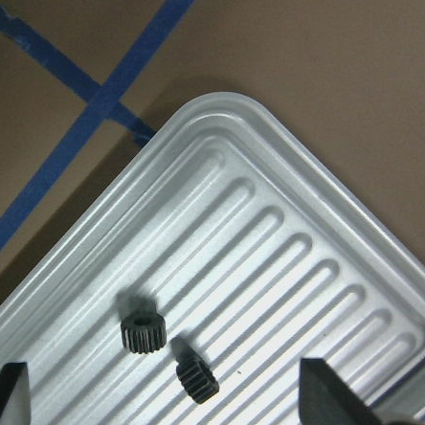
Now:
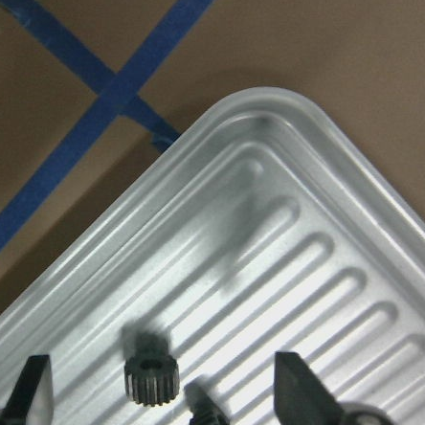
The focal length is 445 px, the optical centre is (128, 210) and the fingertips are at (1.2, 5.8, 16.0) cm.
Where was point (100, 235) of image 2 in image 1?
[95, 218]
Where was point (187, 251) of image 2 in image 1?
[166, 227]
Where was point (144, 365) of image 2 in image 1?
[137, 322]
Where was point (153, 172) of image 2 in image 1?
[136, 164]
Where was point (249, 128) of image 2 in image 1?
[210, 125]
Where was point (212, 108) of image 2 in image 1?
[179, 110]
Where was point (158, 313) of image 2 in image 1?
[146, 280]
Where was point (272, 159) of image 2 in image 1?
[230, 148]
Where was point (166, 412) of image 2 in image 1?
[156, 363]
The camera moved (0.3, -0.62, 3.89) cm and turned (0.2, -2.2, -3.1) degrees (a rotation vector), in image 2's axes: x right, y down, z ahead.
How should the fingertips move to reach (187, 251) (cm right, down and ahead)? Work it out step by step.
Match in image 1: (166, 227)
Lens distortion: small
Corrected for the turn = (166, 227) rotated by (-0.2, 2.2, 3.1) degrees = (182, 231)
Parallax in y = 231 - 251 = -20 px
Pixels from centre = 231 - 210 = 21 px
Depth = (focal length * move down - pixels from centre * move ahead) / parallax = (445 * (-0.62) - 21 * 3.89) / (-20) = (-275.9 - 81.69) / (-20) = -357.59 / (-20) = 17.9 cm
Right of the camera = (x - centre x) * depth / focal length = (187 - 128) * 17.9 / 445 = 2.4 cm
Down from the camera = (y - centre y) * depth / focal length = (251 - 210) * 17.9 / 445 = 1.6 cm
From the fingertips = (right, down, depth) - fingertips = (2.4, 1.6, 17.9) - (1.2, 5.8, 16.0) = (1.2, -4.2, 1.9) cm
Is that point where the fingertips would close? no
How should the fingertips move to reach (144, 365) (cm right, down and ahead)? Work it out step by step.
Match in image 1: (137, 322)
Lens distortion: small
Corrected for the turn = (137, 322) rotated by (-0.2, 2.2, 3.1) degrees = (148, 325)
Parallax in y = 325 - 365 = -40 px
Pixels from centre = 325 - 210 = 115 px
Depth = (focal length * move down - pixels from centre * move ahead) / parallax = (445 * (-0.62) - 115 * 3.89) / (-40) = (-275.9 - 447.35) / (-40) = -723.25 / (-40) = 18.1 cm
Right of the camera = (x - centre x) * depth / focal length = (144 - 128) * 18.1 / 445 = 0.7 cm
Down from the camera = (y - centre y) * depth / focal length = (365 - 210) * 18.1 / 445 = 6.3 cm
From the fingertips = (right, down, depth) - fingertips = (0.7, 6.3, 18.1) - (1.2, 5.8, 16.0) = (-0.5, 0.5, 2.1) cm
Is that point where the fingertips would close? no
